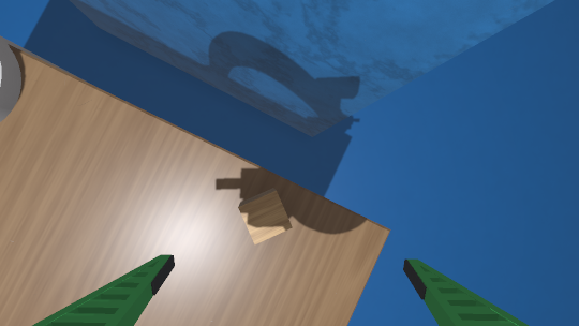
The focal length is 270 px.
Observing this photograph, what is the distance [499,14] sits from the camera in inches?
9.80

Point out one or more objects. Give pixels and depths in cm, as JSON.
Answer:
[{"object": "block", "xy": [264, 216], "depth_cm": 21.0}]

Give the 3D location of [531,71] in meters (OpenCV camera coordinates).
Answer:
(1.098, -0.413, 1.243)

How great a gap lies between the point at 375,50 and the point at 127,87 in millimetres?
970

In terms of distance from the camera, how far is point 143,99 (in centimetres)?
102.5

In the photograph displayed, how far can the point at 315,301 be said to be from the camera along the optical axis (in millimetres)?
245

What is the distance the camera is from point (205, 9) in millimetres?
498

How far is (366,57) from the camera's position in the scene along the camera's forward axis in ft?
1.337

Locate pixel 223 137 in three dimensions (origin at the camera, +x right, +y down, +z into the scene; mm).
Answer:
(-255, -95, 1059)

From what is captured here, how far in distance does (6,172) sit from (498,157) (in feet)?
5.002

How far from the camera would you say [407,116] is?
1.160 m

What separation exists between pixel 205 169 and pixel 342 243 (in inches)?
5.56

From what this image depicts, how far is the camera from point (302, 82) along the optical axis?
607 millimetres

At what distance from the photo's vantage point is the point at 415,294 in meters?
1.143

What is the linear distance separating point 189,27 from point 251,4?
0.862 feet
